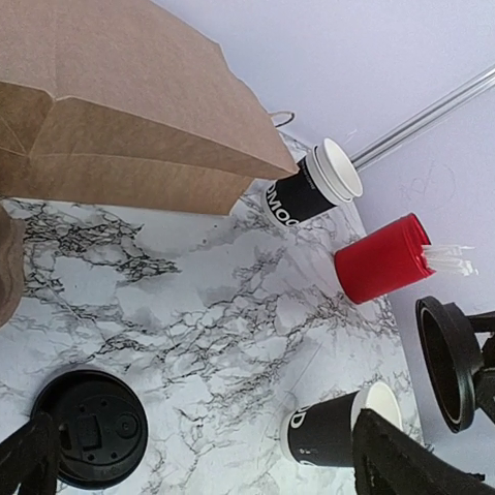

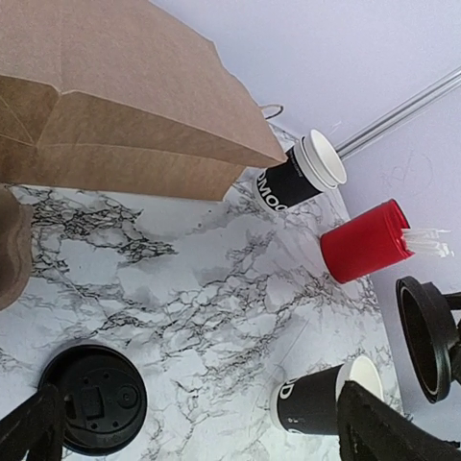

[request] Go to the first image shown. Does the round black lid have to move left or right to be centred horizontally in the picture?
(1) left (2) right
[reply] 2
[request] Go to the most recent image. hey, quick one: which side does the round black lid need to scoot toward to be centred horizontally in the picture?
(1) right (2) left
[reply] 1
